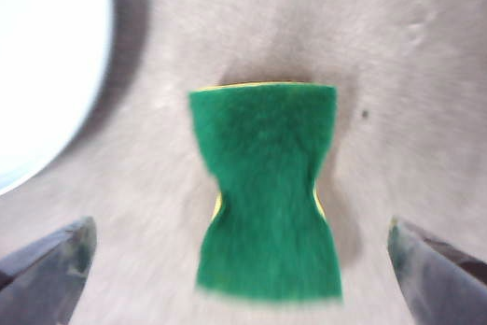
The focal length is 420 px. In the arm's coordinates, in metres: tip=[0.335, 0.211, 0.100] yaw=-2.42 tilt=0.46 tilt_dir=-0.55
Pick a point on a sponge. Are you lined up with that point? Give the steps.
Sponge: at (267, 190)
Where the gripper would land: (262, 210)
Error right in the picture ≈ 0.002 m
Error up in the picture ≈ 0.009 m
Picture right, in the arm's axes = (cos(yaw), sin(yaw)) = (cos(-2.42), sin(-2.42)) = (-0.751, -0.661)
Picture up, in the arm's axes = (-sin(yaw), cos(yaw)) = (0.661, -0.751)
Move = error right * picture right + error up * picture up = 0.002 * (-0.751, -0.661) + 0.009 * (0.661, -0.751) = (0.004, -0.008) m
New position = tip + move = (0.335, 0.211) + (0.004, -0.008) = (0.339, 0.203) m
Length of the move = sqrt(0.004^2 + (-0.008)^2) = 0.009 m
Lined up (within 0.02 m)? 0.009 < 0.02, so yes
